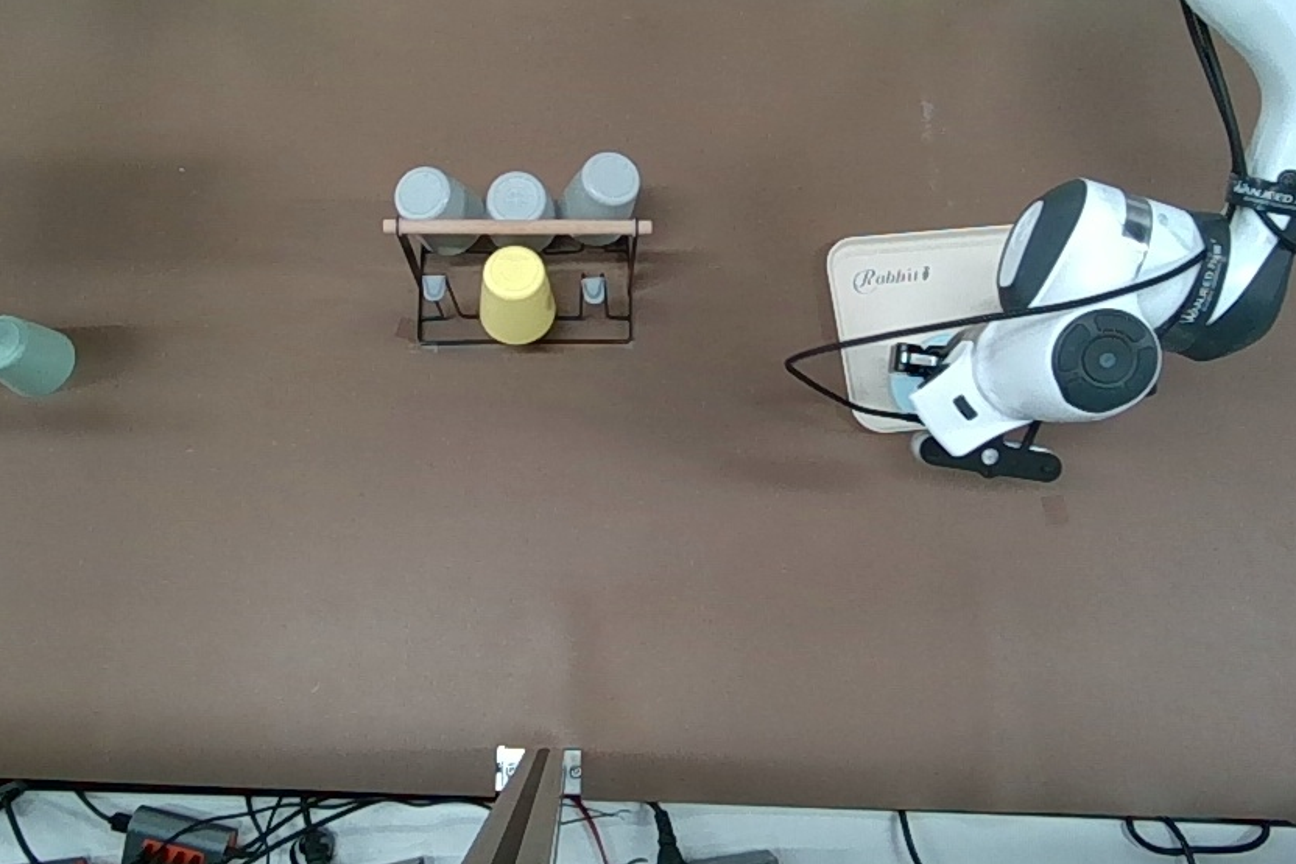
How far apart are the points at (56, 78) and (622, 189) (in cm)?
72.2
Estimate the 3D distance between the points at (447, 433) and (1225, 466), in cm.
81.6
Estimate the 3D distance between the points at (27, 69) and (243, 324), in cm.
43.6
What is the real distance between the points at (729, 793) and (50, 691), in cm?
66.3
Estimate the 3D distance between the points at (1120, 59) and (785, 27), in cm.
39.7
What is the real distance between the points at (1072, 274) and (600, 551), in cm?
53.1
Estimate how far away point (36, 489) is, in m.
1.055
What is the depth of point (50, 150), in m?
1.182
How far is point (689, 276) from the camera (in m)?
1.134
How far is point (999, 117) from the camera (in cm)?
118.9
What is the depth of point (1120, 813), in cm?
95.6
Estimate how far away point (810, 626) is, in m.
1.012
